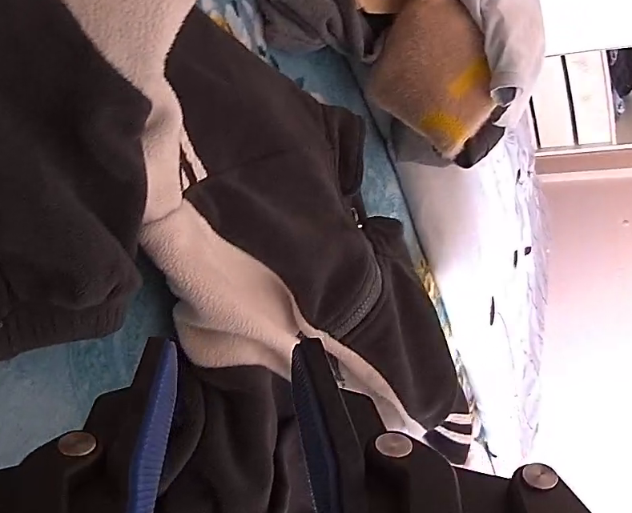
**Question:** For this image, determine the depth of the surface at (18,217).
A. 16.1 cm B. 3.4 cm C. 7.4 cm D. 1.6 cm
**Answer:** A

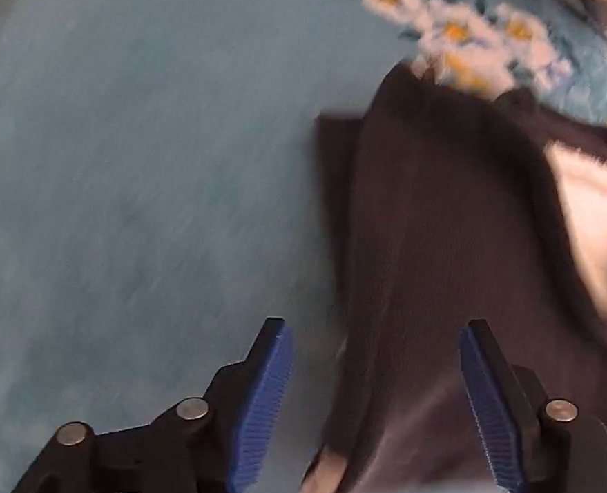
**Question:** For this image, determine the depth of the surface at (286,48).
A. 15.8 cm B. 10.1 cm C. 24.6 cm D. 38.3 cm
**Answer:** C

